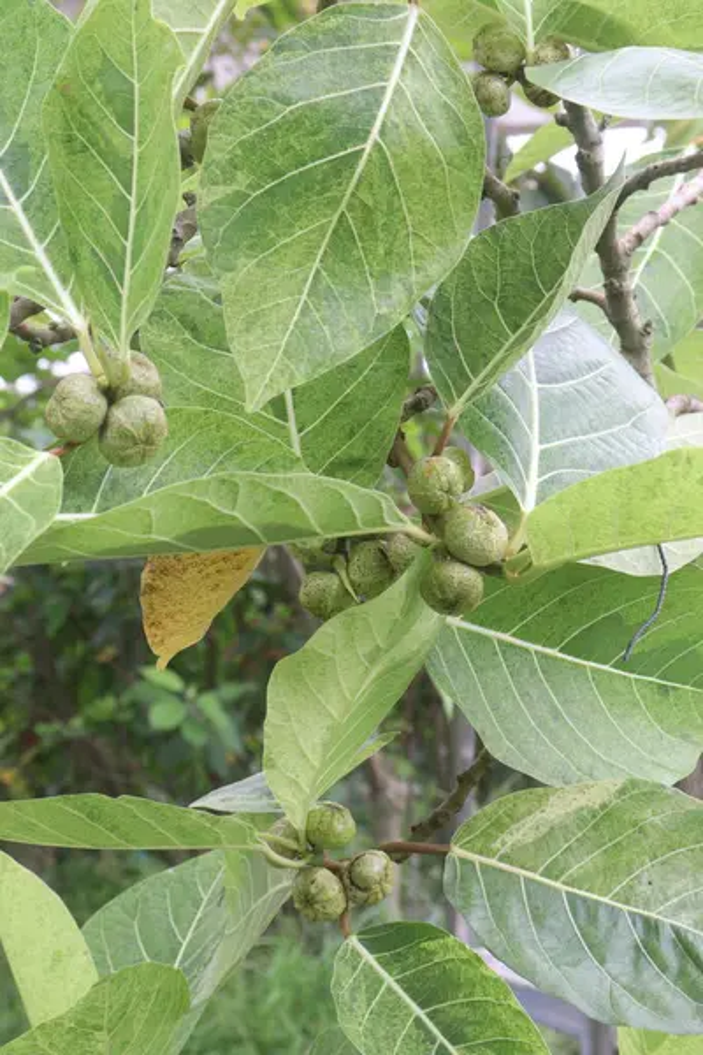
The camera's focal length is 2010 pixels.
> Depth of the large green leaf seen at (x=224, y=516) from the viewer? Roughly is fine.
58 centimeters
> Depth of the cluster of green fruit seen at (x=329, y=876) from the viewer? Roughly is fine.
74 centimeters
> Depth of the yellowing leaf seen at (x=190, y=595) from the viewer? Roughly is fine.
71 centimeters
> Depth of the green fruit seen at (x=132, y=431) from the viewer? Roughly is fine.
60 centimeters
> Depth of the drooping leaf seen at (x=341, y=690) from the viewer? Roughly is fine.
66 centimeters
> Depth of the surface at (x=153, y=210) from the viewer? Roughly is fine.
60 centimeters
